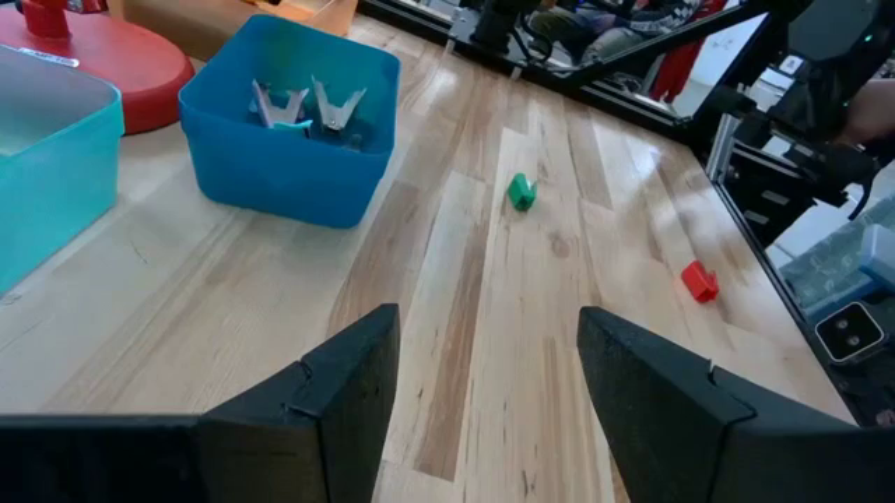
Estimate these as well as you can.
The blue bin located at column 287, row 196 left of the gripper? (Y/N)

Y

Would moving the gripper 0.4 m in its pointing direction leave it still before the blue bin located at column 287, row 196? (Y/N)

N

